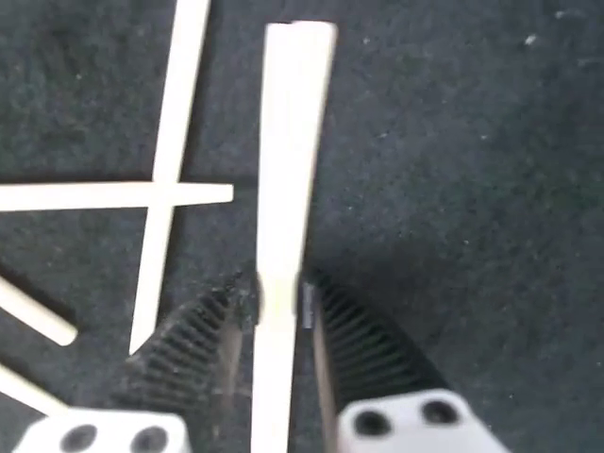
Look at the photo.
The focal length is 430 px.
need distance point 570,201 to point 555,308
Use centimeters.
3.2

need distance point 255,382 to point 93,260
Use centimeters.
5.9

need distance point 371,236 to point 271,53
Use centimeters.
5.0

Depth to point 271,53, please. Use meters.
0.093

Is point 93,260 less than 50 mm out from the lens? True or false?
False.

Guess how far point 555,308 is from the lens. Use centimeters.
12.0

